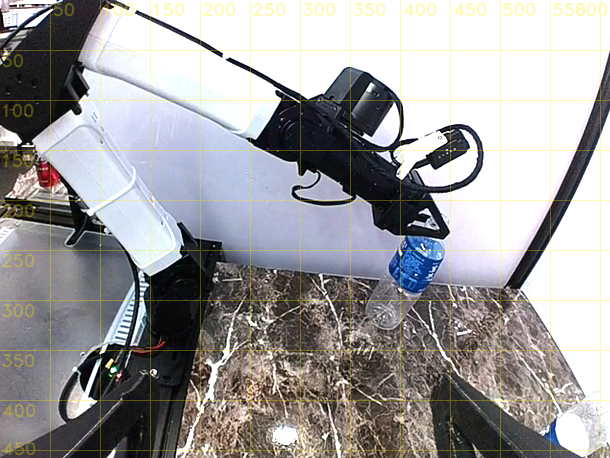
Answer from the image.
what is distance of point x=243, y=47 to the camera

That's 428 mm.

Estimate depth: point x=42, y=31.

The depth is 152 mm.

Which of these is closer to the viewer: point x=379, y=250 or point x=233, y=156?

Pretty sure it's point x=233, y=156.

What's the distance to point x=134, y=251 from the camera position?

I'd estimate 316 mm.

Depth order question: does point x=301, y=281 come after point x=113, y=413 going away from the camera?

Yes

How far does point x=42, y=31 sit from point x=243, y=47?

Straight line: 321 mm.

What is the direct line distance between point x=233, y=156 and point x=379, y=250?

Best guess: 340 mm.

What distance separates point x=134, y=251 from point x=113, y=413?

approx 281 mm

